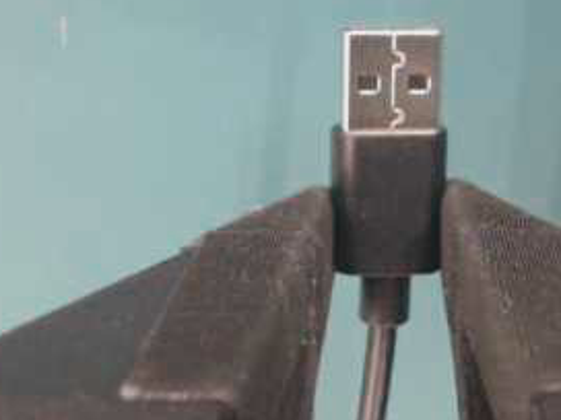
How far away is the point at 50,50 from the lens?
0.668 feet

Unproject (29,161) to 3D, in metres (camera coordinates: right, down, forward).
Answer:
(-0.038, -0.007, 0.208)

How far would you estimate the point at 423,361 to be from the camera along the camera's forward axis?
0.218 metres

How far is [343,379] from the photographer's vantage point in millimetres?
219

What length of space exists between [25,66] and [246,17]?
0.111 feet

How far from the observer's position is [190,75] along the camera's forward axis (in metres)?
0.203

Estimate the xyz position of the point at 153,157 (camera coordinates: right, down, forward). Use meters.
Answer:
(-0.019, -0.008, 0.206)

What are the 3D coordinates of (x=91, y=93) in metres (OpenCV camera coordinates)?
(-0.028, -0.018, 0.205)

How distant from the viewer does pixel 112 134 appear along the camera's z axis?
20.6cm

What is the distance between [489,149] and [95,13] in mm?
63

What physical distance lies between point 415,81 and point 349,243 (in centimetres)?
2.2

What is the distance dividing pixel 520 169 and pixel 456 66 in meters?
0.019

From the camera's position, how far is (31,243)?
0.210 meters

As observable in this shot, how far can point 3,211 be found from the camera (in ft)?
0.684

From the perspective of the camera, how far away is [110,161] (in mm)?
207

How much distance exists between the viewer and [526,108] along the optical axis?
203 mm

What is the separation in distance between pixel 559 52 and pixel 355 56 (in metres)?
0.050

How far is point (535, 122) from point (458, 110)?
0.012m
